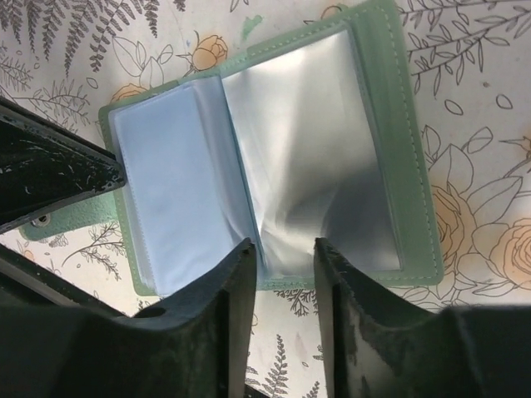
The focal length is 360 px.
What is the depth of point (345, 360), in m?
0.07
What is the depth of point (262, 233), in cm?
16.0
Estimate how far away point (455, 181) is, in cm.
13.1
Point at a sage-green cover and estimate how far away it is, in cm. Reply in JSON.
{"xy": [370, 19], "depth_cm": 13.1}
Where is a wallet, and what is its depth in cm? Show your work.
Position in the image: (267, 151)
Endpoints: (246, 51), (288, 288)
Size in the image = sqrt((288 - 246)^2 + (288 - 51)^2) = 241 px
Real size ≈ 10.5 cm
Depth = focal length * real size / size in the image = 360 * 10.5 / 241 = 15.7 cm
